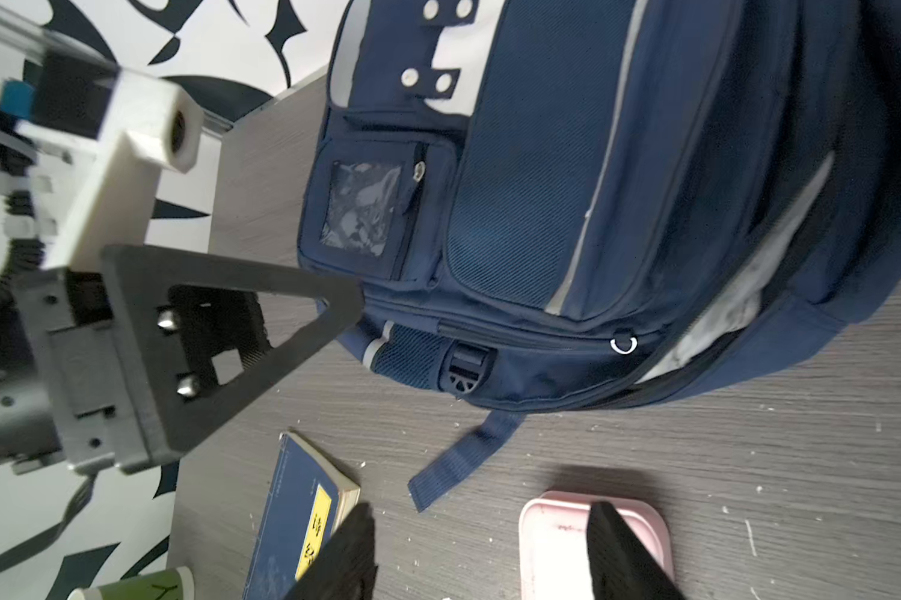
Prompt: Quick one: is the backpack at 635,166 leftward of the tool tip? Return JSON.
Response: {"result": false}

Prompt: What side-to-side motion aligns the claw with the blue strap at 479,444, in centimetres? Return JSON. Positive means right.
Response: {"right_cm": -1.4}

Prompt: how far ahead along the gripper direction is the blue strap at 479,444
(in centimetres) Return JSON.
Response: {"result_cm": 17.8}

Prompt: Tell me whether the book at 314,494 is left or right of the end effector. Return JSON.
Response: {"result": "left"}

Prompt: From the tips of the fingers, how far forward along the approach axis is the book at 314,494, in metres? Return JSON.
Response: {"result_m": 0.217}

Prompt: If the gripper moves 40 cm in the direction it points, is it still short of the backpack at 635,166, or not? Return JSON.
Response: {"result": false}

